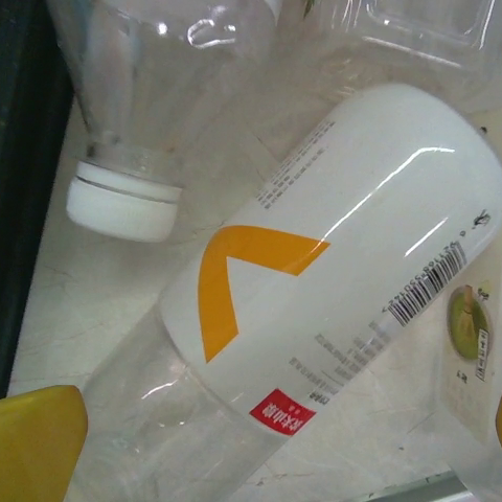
fingertip distance (the white-labelled bottle near [346, 272]) = 3.6 centimetres
